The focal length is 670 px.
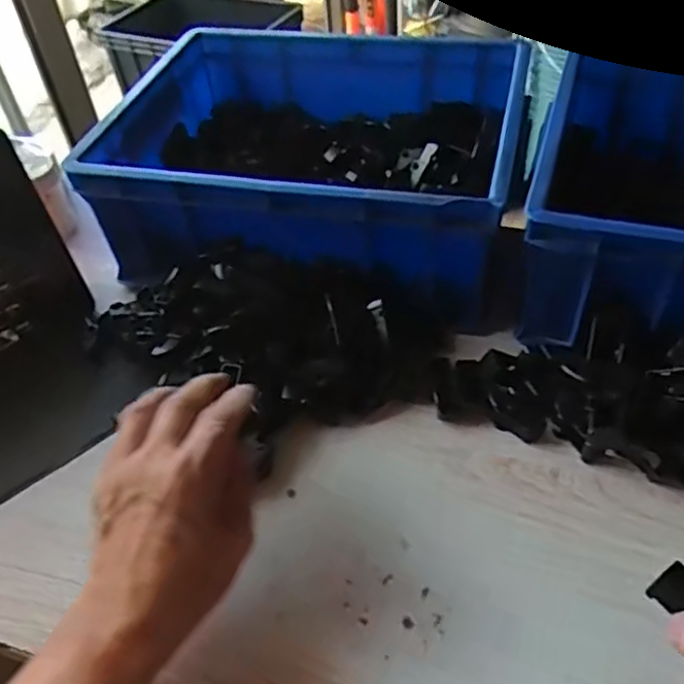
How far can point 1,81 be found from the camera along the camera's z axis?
0.961 m

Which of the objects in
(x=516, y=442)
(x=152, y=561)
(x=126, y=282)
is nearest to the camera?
(x=152, y=561)

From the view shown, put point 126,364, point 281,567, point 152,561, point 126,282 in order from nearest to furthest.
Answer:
point 152,561
point 281,567
point 126,364
point 126,282

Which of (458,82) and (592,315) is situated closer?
(592,315)

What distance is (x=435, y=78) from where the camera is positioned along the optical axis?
24.89 inches

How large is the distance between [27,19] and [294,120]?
0.511 metres

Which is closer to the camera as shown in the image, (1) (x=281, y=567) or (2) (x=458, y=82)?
(1) (x=281, y=567)

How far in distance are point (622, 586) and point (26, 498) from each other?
0.395m

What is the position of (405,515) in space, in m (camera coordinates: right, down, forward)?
(0.041, 0.113, 0.436)

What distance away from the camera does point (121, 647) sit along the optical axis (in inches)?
12.69

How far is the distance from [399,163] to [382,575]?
0.379 meters

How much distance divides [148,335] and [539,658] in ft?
1.148

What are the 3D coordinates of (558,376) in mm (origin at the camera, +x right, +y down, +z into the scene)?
(151, 24, 467)

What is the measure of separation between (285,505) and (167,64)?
0.444 m

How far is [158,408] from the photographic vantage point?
39.5 cm

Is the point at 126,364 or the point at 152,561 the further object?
the point at 126,364

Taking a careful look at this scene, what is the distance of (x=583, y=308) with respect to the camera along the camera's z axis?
1.551ft

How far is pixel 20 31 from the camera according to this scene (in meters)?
0.974

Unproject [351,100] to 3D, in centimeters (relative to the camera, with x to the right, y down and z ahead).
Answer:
(1.0, -24.5, 68.0)

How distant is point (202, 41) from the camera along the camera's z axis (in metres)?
0.683

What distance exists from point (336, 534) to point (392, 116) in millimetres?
417

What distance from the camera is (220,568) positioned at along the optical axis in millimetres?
350

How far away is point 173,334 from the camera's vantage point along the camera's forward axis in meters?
0.511
